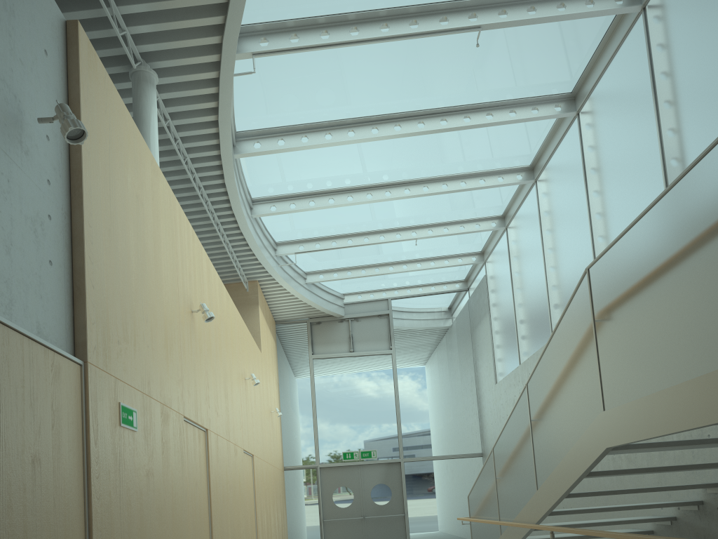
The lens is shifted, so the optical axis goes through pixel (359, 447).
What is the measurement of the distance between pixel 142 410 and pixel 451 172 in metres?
7.08

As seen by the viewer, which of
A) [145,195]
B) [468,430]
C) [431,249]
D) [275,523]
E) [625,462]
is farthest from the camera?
[468,430]

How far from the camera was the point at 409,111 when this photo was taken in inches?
297

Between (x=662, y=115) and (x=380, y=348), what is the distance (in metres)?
8.93

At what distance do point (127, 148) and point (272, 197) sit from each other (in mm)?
5255

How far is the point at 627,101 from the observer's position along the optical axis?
6462mm

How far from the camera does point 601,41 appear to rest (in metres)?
6.75

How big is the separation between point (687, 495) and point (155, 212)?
5479mm

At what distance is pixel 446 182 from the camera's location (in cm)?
938

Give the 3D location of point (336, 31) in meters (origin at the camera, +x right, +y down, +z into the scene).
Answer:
(-0.22, -4.14, 5.92)

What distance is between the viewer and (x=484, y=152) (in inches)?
346

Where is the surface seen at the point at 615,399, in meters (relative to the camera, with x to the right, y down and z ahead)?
(1.65, -0.31, 3.82)

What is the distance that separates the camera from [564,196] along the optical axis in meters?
8.33

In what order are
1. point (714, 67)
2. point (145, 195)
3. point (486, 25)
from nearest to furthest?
1. point (145, 195)
2. point (714, 67)
3. point (486, 25)

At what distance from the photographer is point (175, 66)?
5.66 m

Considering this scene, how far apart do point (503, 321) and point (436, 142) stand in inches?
168

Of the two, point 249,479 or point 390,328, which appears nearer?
point 249,479

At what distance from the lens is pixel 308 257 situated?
11.9 meters

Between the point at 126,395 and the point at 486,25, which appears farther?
the point at 486,25

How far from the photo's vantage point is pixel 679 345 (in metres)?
3.08

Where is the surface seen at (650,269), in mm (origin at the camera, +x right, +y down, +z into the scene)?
(1616, -987, 3305)

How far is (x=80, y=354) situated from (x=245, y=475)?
17.6ft

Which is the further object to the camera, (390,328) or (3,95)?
(390,328)
